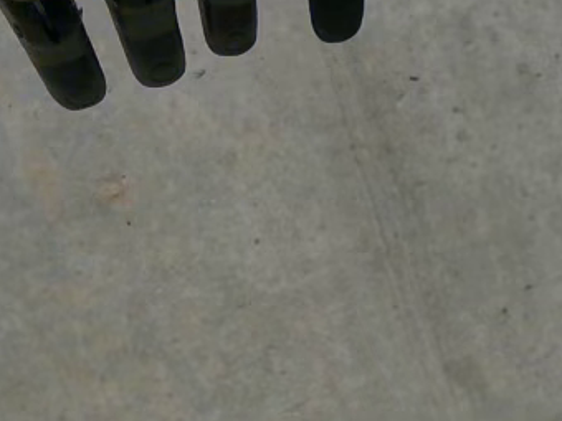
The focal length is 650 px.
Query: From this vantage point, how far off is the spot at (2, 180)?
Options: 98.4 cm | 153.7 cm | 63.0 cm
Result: 63.0 cm
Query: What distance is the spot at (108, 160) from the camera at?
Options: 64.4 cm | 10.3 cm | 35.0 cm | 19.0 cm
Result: 64.4 cm
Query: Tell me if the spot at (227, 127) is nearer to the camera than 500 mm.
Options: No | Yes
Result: No
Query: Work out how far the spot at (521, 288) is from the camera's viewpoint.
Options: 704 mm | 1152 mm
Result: 704 mm
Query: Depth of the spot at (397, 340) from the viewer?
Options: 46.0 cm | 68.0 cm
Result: 68.0 cm
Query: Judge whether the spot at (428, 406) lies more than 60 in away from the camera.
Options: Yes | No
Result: No
